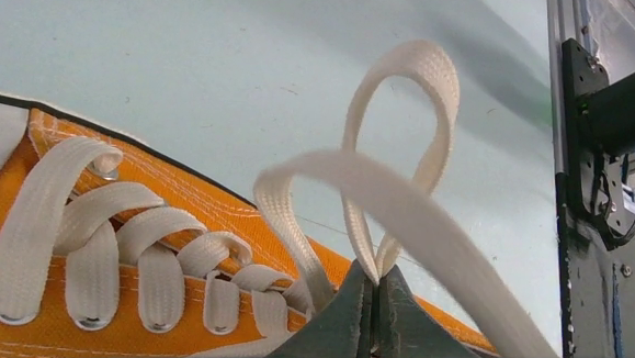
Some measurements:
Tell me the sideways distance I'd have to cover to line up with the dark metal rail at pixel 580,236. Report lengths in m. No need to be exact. Measured sideways from the fingers, the position of the dark metal rail at pixel 580,236 is 0.16 m to the right.
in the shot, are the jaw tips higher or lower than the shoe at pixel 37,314 In the shot, the jaw tips appear higher than the shoe at pixel 37,314.
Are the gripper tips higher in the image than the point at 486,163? No.
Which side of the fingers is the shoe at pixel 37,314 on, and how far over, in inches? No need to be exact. The left/right gap between the gripper fingers and the shoe at pixel 37,314 measures 3 in to the left.
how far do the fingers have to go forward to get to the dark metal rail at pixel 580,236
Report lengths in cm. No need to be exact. Looking down the gripper's axis, the fingertips are behind the dark metal rail at pixel 580,236 by 15 cm.
